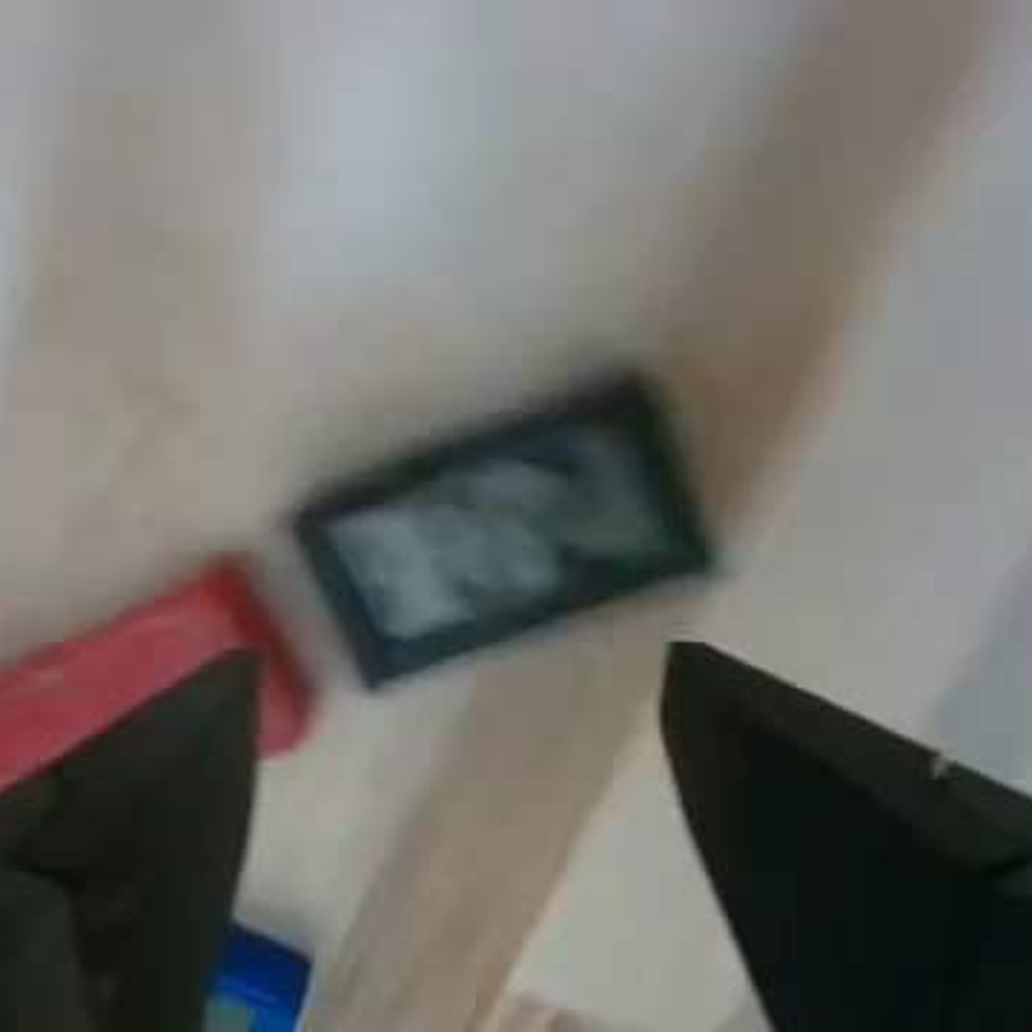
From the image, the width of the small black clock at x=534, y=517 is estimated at 35mm.
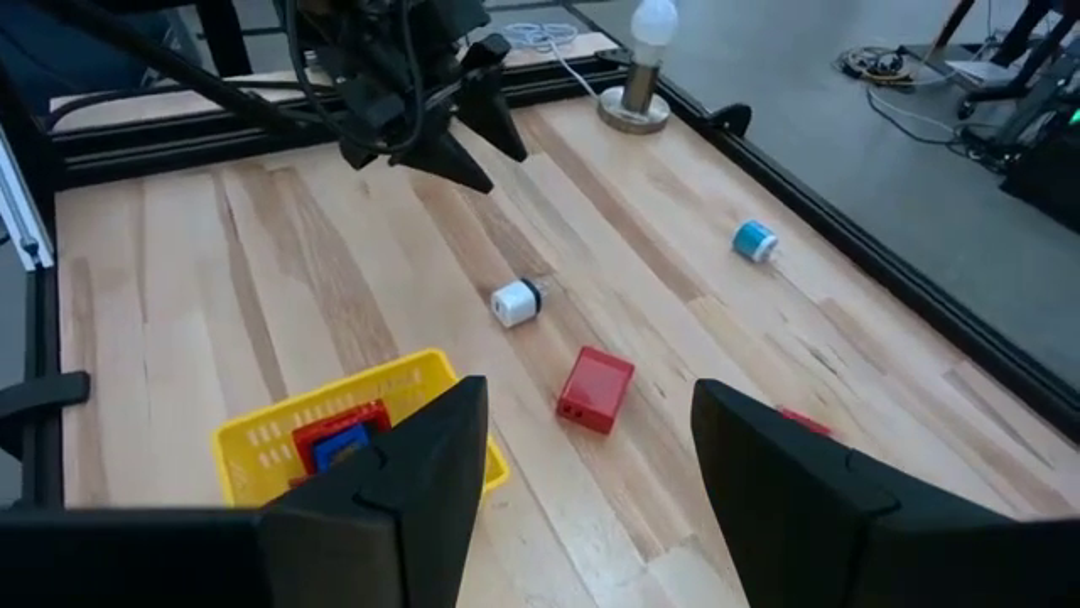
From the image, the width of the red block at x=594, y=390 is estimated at 45mm.
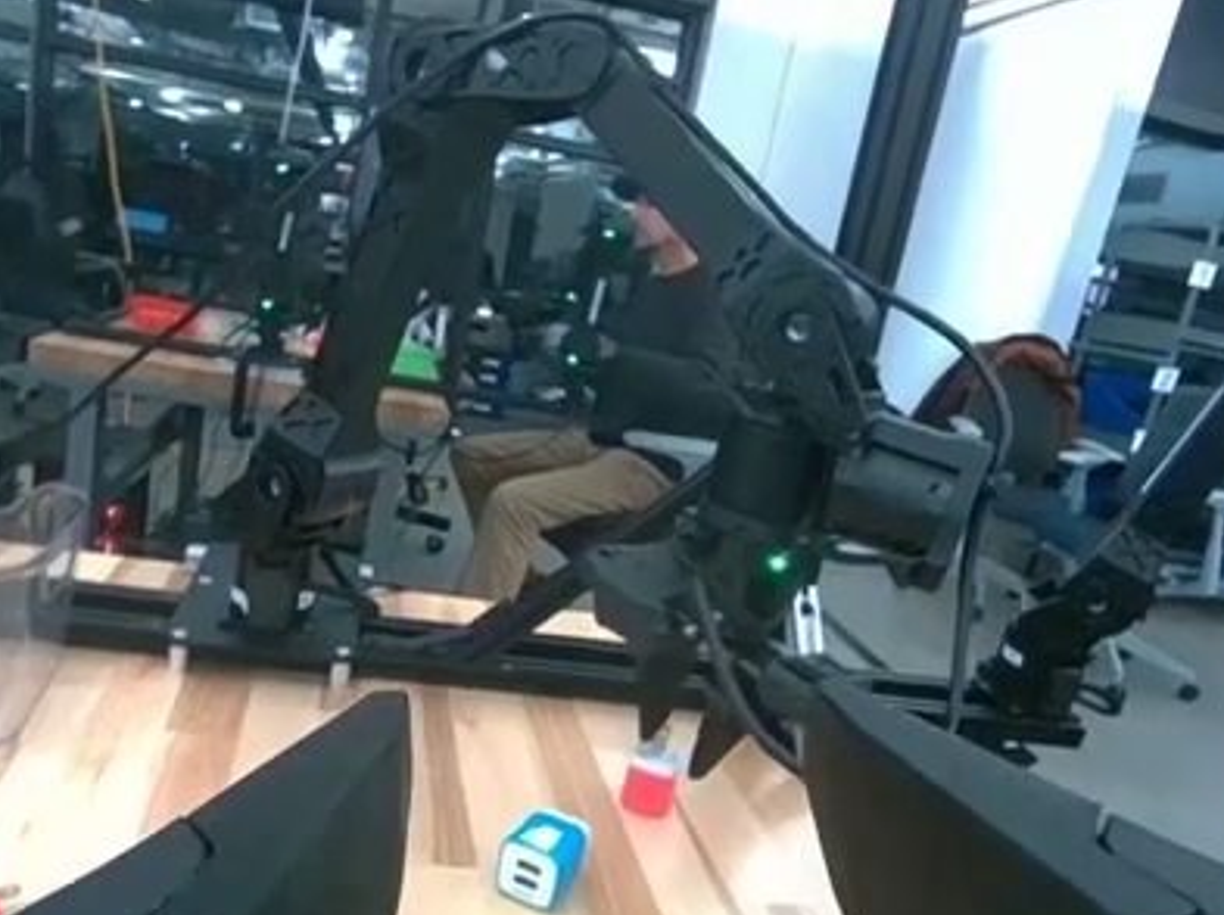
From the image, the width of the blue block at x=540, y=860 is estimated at 39mm.
